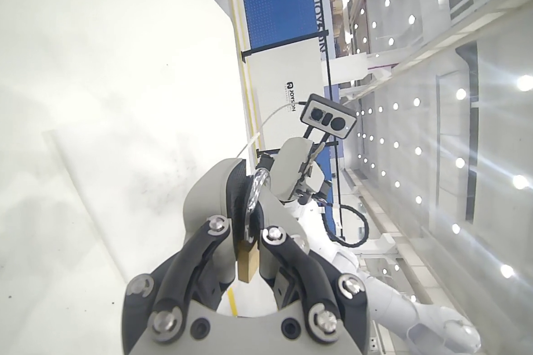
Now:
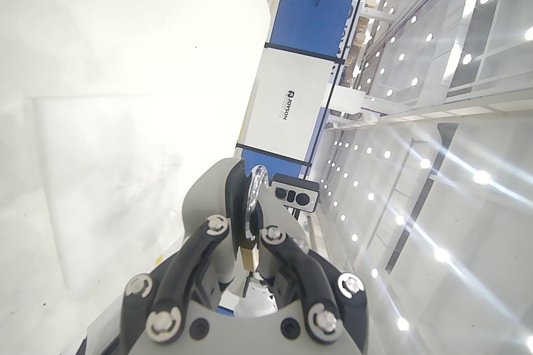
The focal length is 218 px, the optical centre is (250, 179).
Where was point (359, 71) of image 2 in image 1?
[351, 36]
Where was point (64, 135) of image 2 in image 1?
[82, 155]
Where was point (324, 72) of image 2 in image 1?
[313, 52]
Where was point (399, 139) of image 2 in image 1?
[422, 82]
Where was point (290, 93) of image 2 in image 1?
[289, 84]
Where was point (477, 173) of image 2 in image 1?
[520, 81]
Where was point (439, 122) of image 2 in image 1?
[456, 47]
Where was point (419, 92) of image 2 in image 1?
[421, 27]
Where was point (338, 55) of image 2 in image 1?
[320, 29]
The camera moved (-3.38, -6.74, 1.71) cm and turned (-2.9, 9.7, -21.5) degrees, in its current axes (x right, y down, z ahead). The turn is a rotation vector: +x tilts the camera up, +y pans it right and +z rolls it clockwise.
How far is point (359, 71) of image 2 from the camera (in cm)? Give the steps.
Match in image 1: (351, 36)
Lens distortion: small
With the camera's turn undone = (351, 36) rotated by (2.9, -9.7, 21.5) degrees = (356, 71)
Shift in x = 356 − 359 = -3 px, too small to triangulate
Depth ≈ 1015.9 cm
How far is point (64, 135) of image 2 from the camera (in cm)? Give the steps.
Match in image 1: (82, 155)
Lens distortion: too large to triangulate
Depth ≈ 16.3 cm
